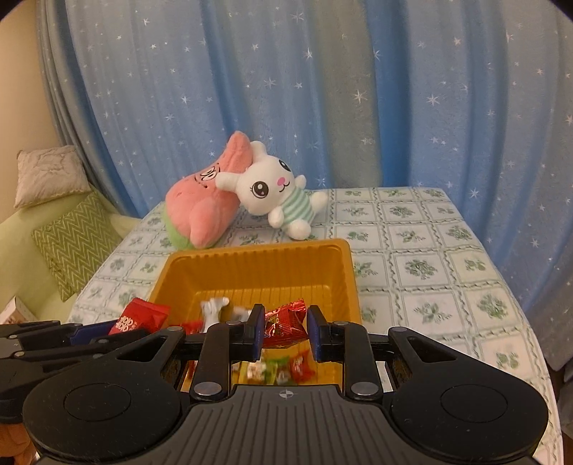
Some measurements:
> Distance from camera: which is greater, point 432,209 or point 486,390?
point 432,209
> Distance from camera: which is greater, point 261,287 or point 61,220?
point 61,220
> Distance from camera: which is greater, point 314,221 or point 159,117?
point 159,117
